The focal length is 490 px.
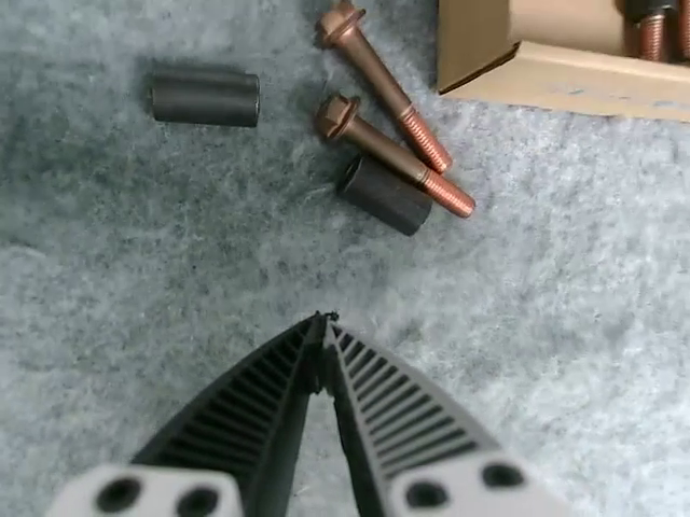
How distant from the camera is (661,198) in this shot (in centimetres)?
23.6

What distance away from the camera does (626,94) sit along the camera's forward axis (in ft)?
0.62

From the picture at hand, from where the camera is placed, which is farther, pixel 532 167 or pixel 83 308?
pixel 532 167

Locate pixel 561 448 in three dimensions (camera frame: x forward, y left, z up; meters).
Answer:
(0.224, -0.100, -0.088)

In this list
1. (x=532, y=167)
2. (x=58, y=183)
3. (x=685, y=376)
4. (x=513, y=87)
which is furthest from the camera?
(x=685, y=376)

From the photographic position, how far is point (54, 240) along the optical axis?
0.531ft

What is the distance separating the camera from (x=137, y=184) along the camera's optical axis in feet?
0.55

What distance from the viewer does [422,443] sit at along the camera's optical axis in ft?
0.27

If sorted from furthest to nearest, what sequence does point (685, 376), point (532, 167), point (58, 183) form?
point (685, 376) > point (532, 167) > point (58, 183)

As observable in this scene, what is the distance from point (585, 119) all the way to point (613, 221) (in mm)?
49

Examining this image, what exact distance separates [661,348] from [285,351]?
21.0 centimetres

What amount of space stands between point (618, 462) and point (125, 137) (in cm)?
25.8

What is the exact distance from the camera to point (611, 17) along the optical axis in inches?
8.69

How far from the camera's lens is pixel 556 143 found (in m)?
0.22

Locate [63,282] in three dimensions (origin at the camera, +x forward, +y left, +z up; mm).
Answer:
(163, 94, -8)

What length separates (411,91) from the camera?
0.644 feet

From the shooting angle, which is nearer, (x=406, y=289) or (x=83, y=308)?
(x=83, y=308)

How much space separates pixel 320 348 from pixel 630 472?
207 mm

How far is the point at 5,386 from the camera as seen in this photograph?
16.0cm

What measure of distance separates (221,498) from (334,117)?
0.14 metres

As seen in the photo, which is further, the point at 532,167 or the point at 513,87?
the point at 532,167

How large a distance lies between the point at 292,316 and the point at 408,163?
0.242 feet

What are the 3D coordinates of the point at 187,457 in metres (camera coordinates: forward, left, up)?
(0.078, 0.025, -0.032)
